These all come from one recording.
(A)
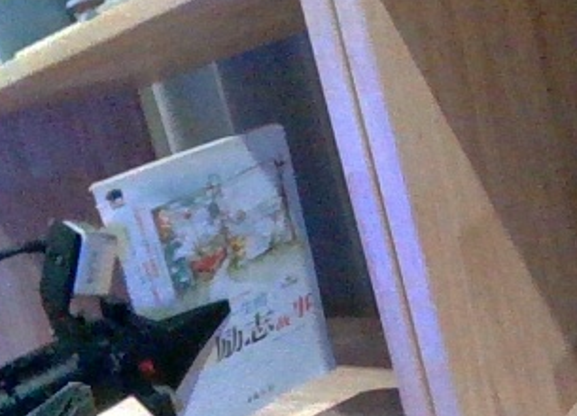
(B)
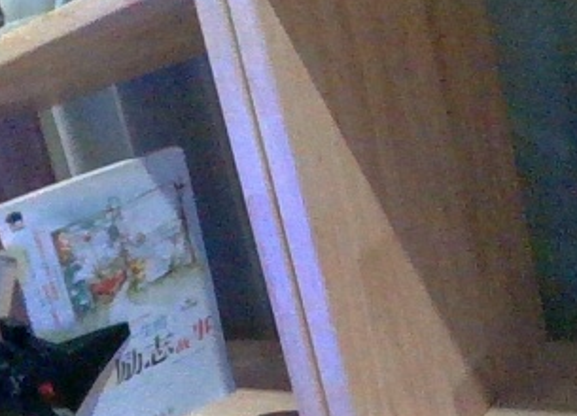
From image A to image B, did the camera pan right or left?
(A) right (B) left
(A)

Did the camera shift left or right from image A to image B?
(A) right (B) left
(A)

